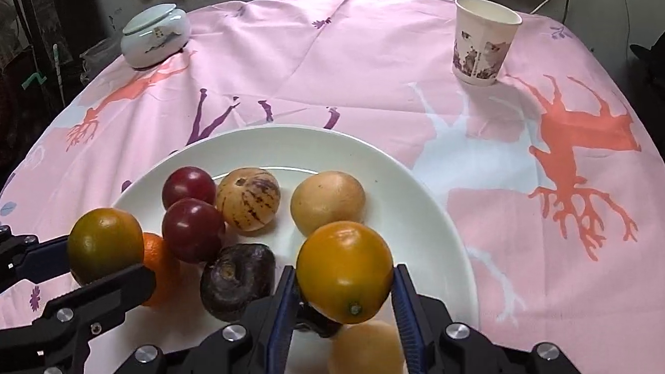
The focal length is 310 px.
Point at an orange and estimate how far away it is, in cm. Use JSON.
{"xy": [344, 263], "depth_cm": 10.4}
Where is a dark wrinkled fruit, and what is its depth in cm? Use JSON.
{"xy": [241, 274], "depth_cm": 15.5}
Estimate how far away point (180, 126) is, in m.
0.291
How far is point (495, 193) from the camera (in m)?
0.205
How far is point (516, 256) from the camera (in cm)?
17.5
